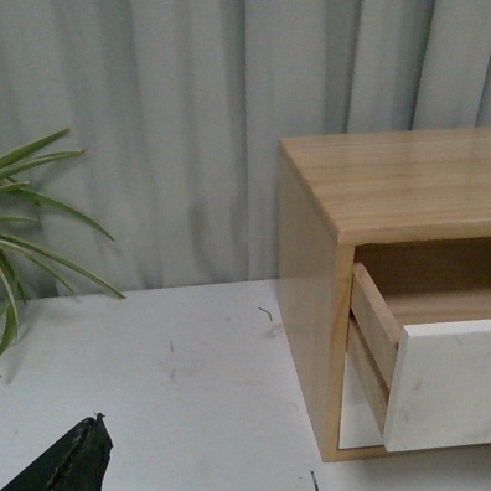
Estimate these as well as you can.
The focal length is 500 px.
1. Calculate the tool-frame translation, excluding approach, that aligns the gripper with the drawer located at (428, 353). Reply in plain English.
You'd move 7.7 centimeters right and 6.8 centimeters down.
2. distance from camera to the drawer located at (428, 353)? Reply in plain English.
I'd estimate 23.4 centimeters.
